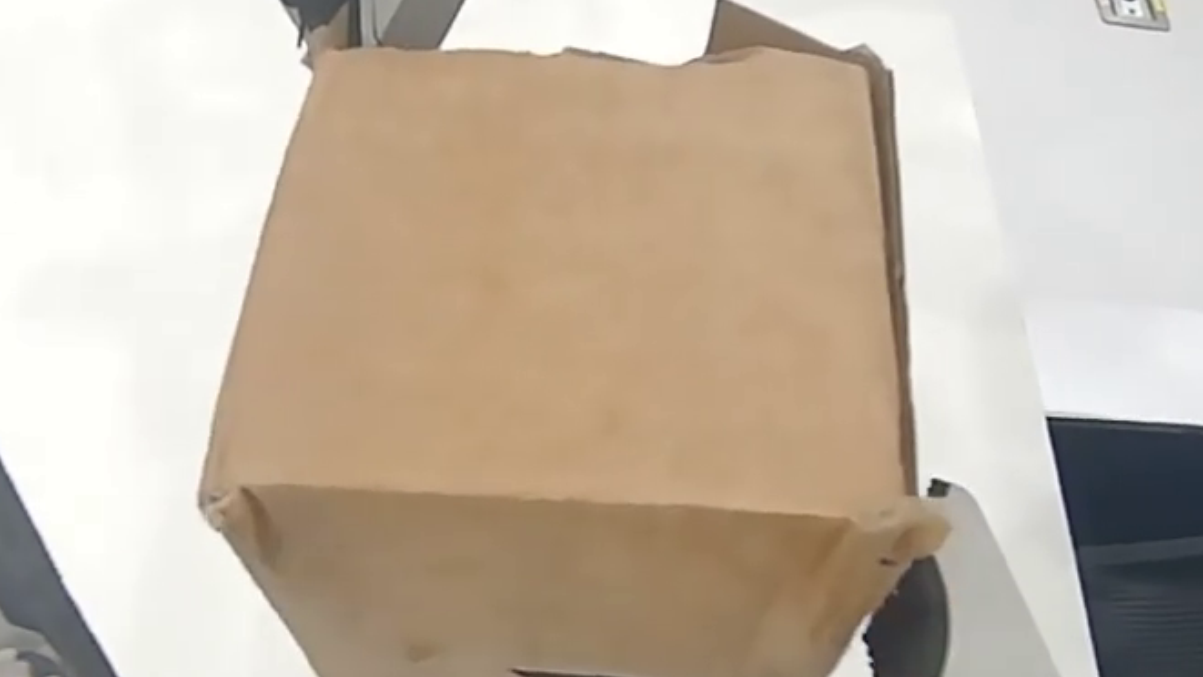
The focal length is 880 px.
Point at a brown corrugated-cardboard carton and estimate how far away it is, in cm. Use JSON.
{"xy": [561, 446], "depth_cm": 9.4}
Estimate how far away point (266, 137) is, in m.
0.45
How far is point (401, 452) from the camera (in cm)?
9.5
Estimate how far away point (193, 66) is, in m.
0.47
